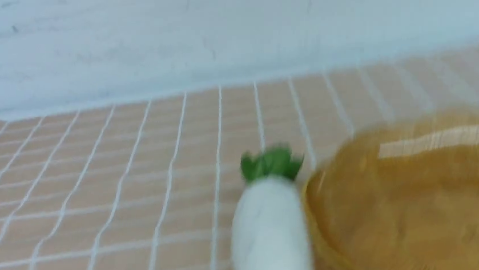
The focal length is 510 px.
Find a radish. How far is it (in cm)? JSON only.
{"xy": [270, 243], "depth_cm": 32.1}
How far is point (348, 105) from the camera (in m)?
0.624
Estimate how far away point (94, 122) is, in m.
0.661
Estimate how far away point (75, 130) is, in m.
0.645
